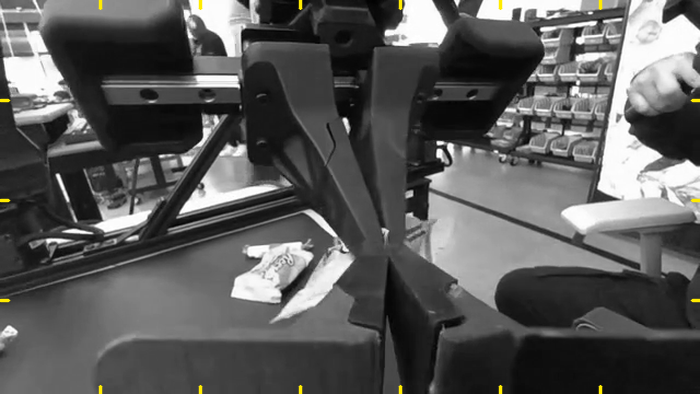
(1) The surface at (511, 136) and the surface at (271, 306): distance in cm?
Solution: 366.8 centimeters.
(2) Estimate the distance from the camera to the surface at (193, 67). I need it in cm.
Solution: 13.7 centimeters.
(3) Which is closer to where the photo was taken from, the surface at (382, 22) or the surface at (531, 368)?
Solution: The surface at (531, 368).
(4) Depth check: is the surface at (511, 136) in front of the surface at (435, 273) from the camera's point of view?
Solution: Nope.
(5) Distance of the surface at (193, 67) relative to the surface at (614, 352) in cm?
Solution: 15.1 centimeters.
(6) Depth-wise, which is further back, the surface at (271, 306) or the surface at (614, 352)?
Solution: The surface at (271, 306).
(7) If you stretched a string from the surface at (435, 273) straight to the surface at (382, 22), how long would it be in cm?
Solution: 11.7 centimeters.
